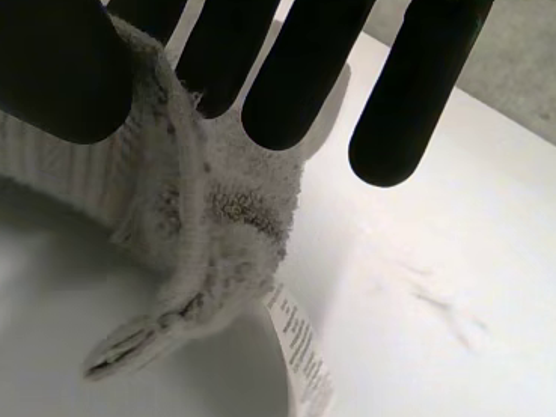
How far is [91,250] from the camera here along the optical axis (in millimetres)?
183

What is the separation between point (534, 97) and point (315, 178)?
38.4 cm

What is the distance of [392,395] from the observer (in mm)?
209

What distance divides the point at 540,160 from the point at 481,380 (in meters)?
0.34

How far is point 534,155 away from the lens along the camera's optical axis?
1.764 feet

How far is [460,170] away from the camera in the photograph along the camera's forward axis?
16.12 inches

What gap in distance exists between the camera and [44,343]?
5.96 inches

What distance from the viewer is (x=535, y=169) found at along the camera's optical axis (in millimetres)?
504

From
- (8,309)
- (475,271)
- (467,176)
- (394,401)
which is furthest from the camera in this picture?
(467,176)

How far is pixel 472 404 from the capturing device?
22.7 cm

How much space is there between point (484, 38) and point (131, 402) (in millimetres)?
531

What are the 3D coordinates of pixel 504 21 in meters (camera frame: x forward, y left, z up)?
(0.571, -0.208, 0.175)

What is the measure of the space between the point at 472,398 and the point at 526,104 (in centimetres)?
43.9

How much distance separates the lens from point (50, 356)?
15.0 cm

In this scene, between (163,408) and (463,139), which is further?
(463,139)

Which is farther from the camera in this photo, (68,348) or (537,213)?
(537,213)

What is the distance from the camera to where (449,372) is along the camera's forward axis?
23.5 cm

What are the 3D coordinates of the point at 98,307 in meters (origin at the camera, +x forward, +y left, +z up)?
(0.169, 0.052, -0.029)

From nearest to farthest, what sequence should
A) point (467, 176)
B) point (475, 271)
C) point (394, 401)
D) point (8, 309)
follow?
1. point (8, 309)
2. point (394, 401)
3. point (475, 271)
4. point (467, 176)

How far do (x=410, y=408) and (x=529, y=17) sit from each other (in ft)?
1.54

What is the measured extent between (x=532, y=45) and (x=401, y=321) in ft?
1.40

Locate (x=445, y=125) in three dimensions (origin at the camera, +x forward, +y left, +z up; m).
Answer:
(0.479, -0.128, 0.065)

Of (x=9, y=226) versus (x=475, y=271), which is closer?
(x=9, y=226)
